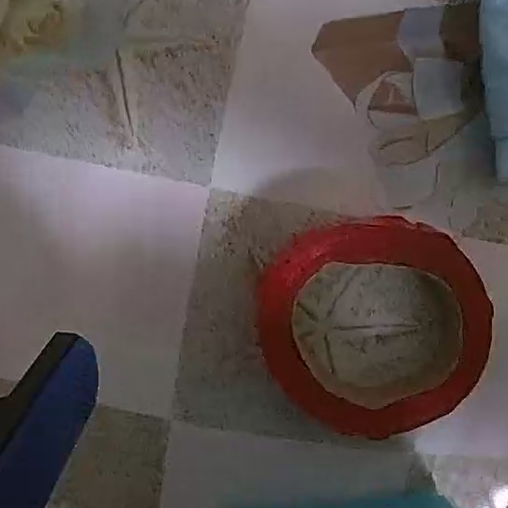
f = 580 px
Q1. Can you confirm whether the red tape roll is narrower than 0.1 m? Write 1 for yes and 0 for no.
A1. 1

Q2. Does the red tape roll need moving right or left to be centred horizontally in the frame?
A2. left

